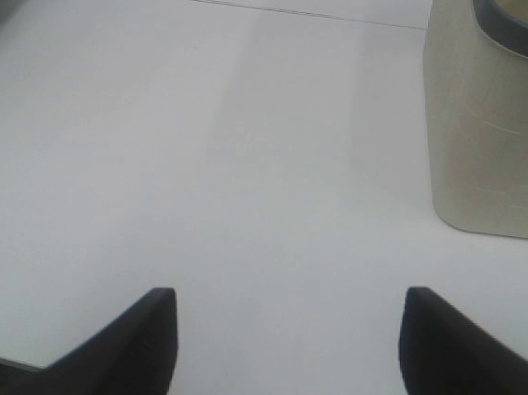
required lateral move for the beige bin @ x=506, y=52 ... right
end effector approach distance the beige bin @ x=506, y=52 ... 20.1 centimetres
wrist-cam vertical offset from the gripper's centerline to the beige bin @ x=506, y=52 ... up 5.3 centimetres
